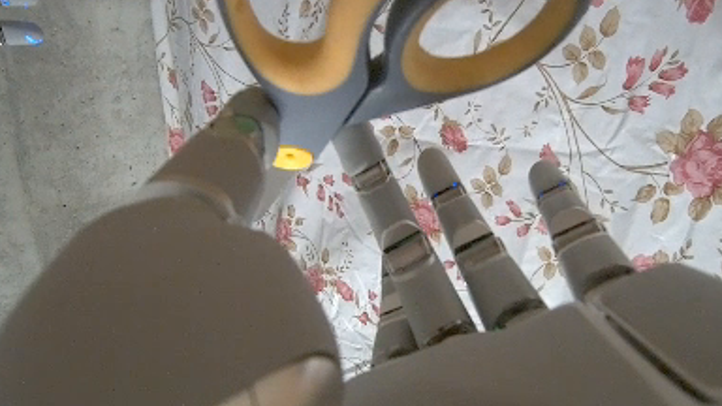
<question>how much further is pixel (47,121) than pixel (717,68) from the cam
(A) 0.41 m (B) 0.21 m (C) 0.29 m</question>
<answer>(A)</answer>
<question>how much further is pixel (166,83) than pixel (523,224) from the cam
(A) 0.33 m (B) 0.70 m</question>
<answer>(A)</answer>
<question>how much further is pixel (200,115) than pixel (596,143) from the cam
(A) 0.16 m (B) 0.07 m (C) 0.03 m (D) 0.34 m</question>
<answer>(D)</answer>
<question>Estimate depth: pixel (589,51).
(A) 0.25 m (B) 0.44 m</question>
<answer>(B)</answer>
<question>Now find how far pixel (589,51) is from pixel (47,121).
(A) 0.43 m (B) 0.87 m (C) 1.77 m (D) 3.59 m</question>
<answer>(B)</answer>
